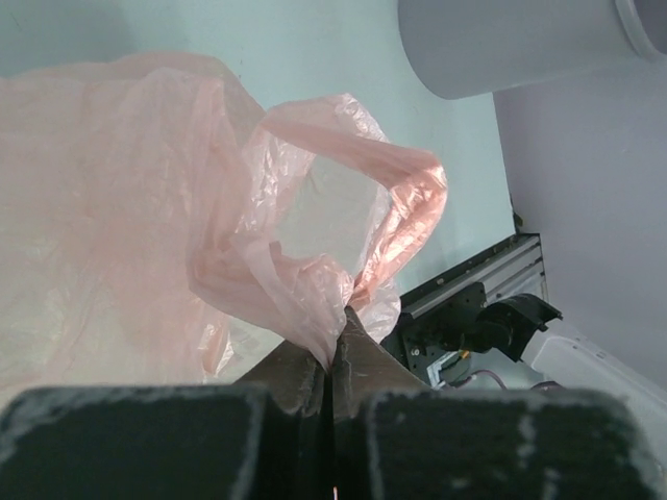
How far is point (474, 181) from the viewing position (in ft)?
2.36

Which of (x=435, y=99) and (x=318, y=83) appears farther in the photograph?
(x=435, y=99)

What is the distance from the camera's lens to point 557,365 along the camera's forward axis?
1.703ft

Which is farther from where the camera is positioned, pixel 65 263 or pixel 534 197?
pixel 534 197

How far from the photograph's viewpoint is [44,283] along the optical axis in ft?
0.97

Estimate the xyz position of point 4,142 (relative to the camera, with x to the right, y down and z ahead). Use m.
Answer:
(-0.232, -0.076, 0.315)

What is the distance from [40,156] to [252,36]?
25.1 centimetres

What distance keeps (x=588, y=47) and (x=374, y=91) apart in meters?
0.24

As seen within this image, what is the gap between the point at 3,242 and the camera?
302mm

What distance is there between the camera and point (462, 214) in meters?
0.70

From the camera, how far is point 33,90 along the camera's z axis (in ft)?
1.10

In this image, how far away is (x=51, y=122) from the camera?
12.77 inches

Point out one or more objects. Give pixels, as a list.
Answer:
- film (79, 219)

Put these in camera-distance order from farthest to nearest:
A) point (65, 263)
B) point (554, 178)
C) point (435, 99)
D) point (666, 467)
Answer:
point (554, 178) → point (435, 99) → point (666, 467) → point (65, 263)

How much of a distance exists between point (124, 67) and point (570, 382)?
22.17 inches

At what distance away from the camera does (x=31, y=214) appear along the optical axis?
11.99 inches

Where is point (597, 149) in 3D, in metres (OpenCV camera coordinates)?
(0.430, -0.164, 0.722)

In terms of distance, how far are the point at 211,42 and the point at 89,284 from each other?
0.900ft
